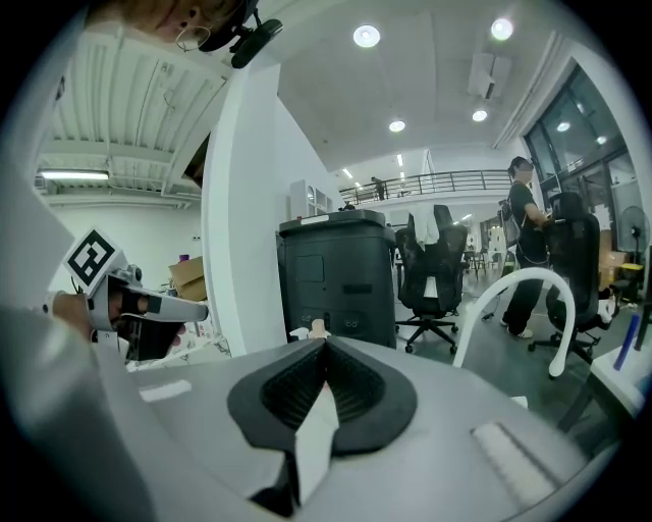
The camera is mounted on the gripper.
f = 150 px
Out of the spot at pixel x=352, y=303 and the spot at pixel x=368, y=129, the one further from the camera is the spot at pixel x=368, y=129.
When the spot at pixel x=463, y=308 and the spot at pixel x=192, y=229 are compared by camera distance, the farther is the spot at pixel x=192, y=229.
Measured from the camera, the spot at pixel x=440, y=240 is 90 cm away.
